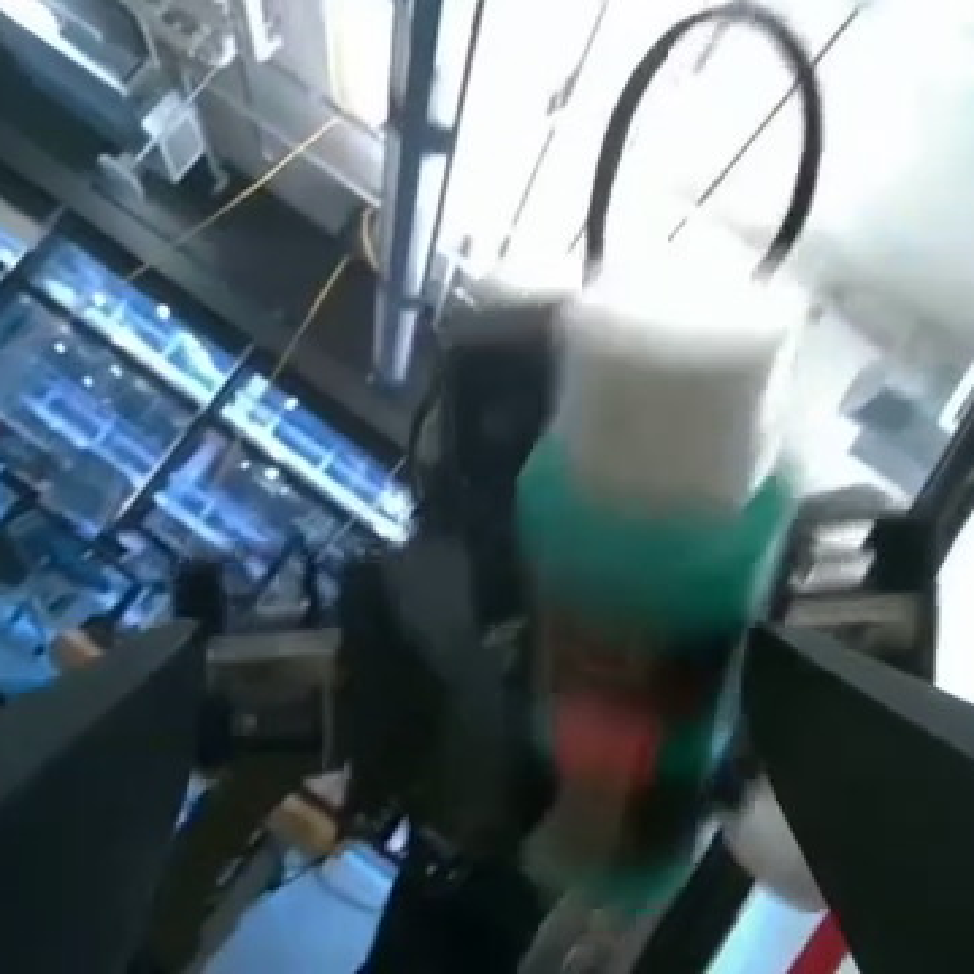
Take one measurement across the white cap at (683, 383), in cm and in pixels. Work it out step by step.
Actual size ≈ 2.5 cm
Edge pixels: (561, 372), (787, 393)
Apparent size = sqrt((787 - 561)^2 + (393 - 372)^2) = 227 px
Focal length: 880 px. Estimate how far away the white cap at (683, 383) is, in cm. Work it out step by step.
Distance from the camera = focal length * actual size / apparent size = 880 * 2.5 / 227 = 9.7 cm
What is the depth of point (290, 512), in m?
4.737
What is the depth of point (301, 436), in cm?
483.7
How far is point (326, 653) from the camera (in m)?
0.211
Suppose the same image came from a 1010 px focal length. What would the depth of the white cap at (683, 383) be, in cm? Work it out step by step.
Distance from the camera = focal length * actual size / apparent size = 1010 * 2.5 / 227 = 11.1 cm
